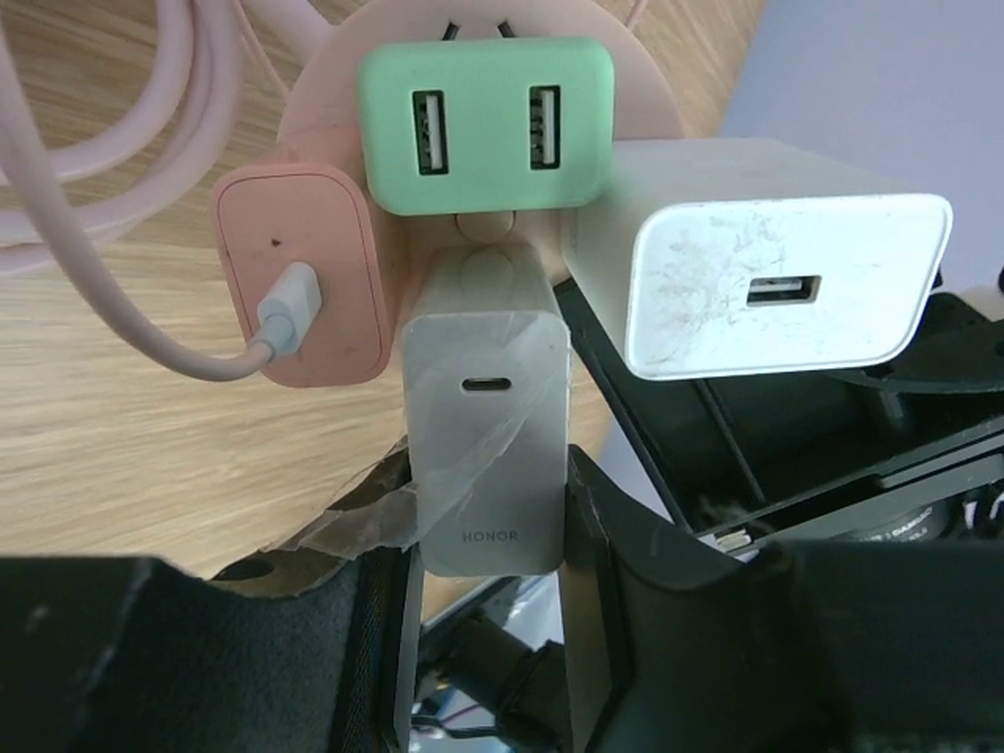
- If the image were rotated by 180 degrees, would the large white plug near (x=785, y=283) lie to the left or right of the green plug near (x=488, y=127)?
- Left
- If you flipped this picture across its vertical axis, on which side of the white HONOR plug near (x=483, y=425) would the large white plug near (x=785, y=283) be: left or right?
- Left
- If you scatter-plot the objects' pixel coordinates on matplotlib's default y-up axes without inverting them, which of the white HONOR plug near (x=483, y=425) or the large white plug near (x=785, y=283) is plotted higher?
- The white HONOR plug
